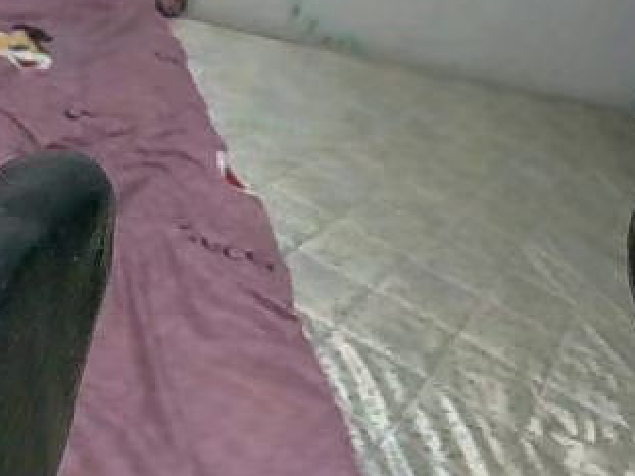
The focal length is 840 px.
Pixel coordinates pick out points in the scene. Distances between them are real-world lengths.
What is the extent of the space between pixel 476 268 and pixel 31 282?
948 millimetres

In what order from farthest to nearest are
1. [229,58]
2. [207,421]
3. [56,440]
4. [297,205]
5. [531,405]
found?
[229,58] → [297,205] → [531,405] → [207,421] → [56,440]

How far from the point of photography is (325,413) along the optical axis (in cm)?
66.9

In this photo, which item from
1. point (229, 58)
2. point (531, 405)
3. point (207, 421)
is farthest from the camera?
point (229, 58)

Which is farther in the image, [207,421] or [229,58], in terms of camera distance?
[229,58]

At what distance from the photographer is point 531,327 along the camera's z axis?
3.039 feet

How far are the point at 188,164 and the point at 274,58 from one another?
515 mm

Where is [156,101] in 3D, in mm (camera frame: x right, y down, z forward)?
(-200, -172, 1032)

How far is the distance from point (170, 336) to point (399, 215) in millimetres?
438

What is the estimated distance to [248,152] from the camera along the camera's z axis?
1053mm

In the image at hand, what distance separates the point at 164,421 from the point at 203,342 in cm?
9.7

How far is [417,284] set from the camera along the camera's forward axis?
3.036ft

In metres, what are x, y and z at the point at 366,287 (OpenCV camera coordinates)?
(0.052, 0.049, 0.888)

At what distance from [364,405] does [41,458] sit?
0.664 m

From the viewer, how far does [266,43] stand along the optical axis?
1429 millimetres

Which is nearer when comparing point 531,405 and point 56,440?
point 56,440

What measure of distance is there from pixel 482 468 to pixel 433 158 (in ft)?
2.026

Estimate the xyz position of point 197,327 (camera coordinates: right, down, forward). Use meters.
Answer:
(-0.099, 0.073, 0.707)

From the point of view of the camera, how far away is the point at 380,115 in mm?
1326

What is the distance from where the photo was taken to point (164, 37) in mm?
1216

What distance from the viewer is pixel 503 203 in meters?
1.192

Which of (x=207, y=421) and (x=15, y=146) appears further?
(x=15, y=146)

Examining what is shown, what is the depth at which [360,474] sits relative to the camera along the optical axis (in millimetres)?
619
